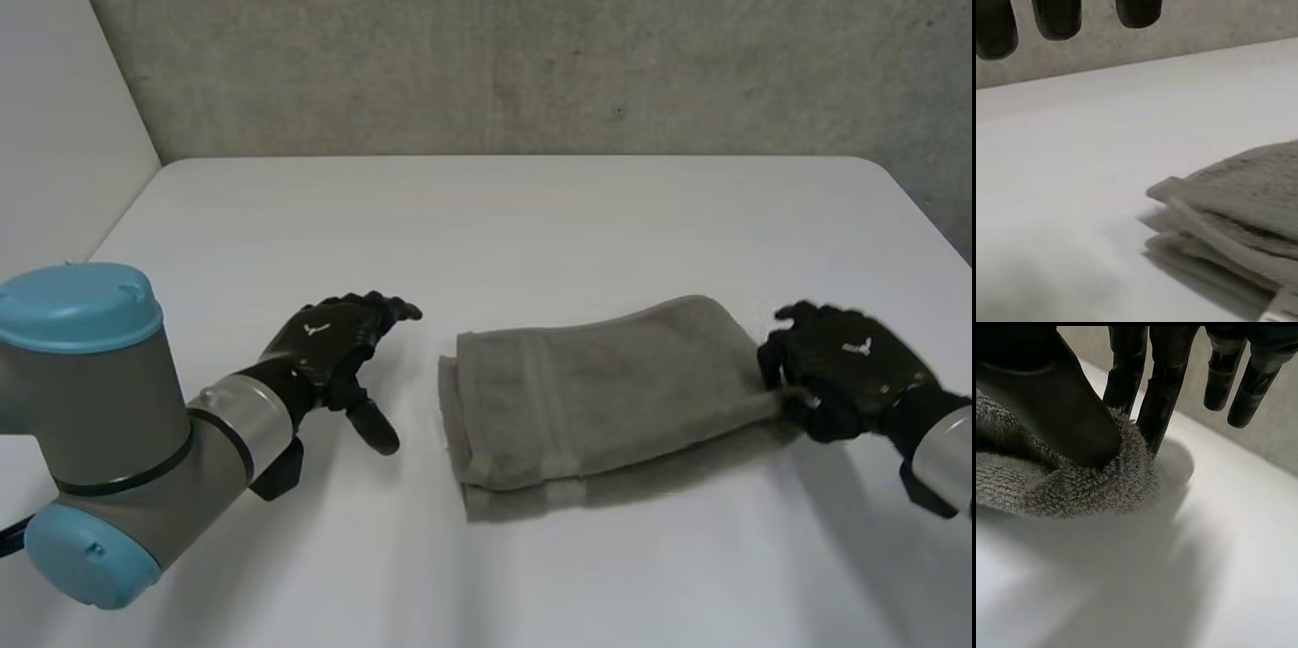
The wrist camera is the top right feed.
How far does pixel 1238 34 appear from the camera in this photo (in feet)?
2.801

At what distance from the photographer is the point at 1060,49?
718mm

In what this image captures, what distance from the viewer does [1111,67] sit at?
0.730m

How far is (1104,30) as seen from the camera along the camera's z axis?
29.25 inches

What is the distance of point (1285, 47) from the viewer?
2.733ft
